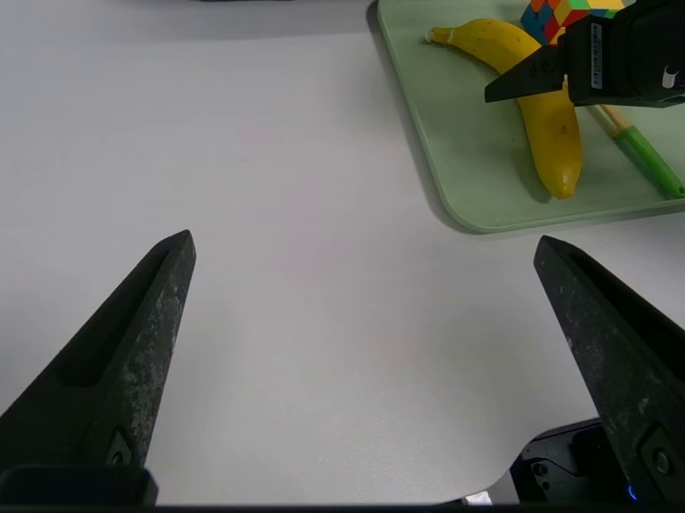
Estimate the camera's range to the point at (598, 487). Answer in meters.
About 0.296 m from the camera.
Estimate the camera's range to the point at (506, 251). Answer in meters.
About 0.355 m from the camera.
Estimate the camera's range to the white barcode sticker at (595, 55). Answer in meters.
About 0.294 m from the camera.
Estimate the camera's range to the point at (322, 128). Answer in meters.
About 0.376 m from the camera.
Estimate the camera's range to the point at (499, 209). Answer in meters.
About 0.368 m from the camera.
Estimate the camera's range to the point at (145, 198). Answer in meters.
About 0.327 m from the camera.
